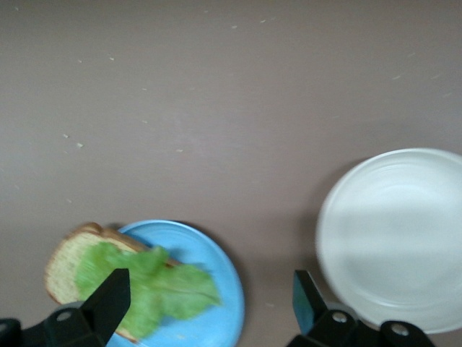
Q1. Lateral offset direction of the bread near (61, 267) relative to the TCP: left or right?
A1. left

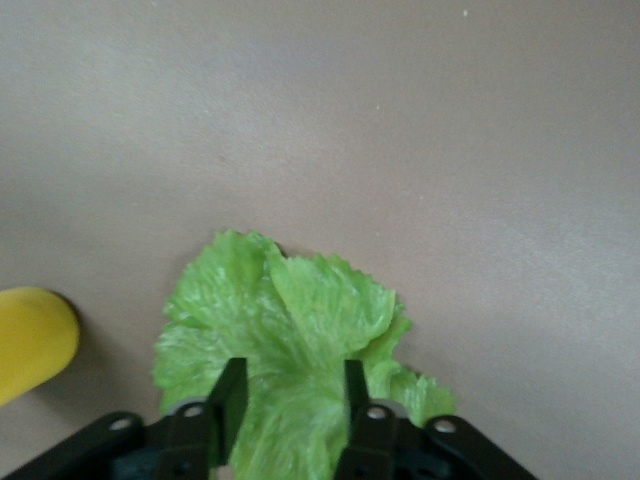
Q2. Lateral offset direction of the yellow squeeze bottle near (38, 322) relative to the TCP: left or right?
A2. left

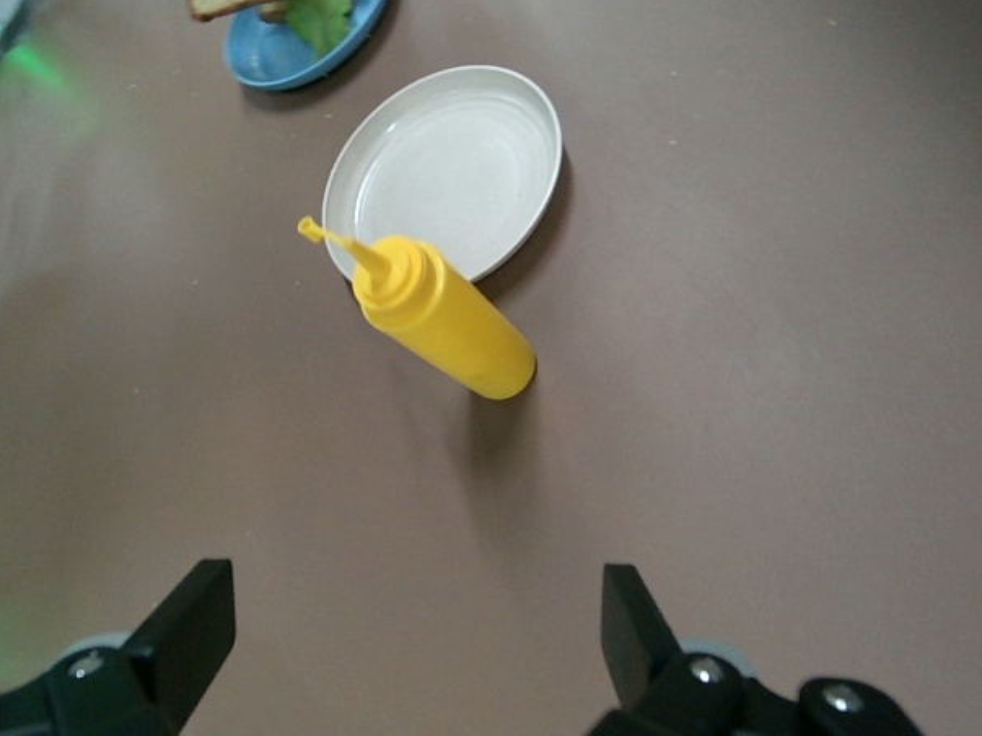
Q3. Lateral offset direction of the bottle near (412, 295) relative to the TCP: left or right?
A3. left

